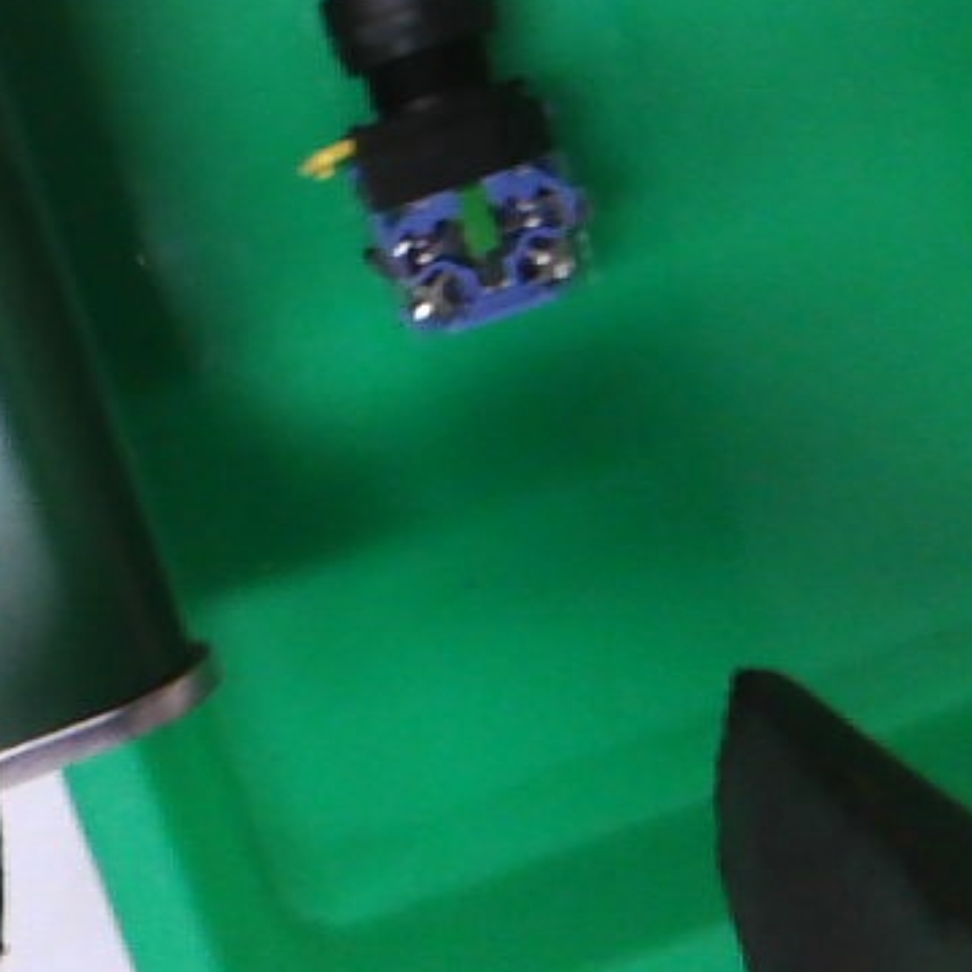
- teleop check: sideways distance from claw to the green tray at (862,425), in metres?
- For the green tray at (862,425): 0.096 metres right.
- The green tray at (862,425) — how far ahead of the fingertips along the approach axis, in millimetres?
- Roughly 138 millimetres ahead of the tips.
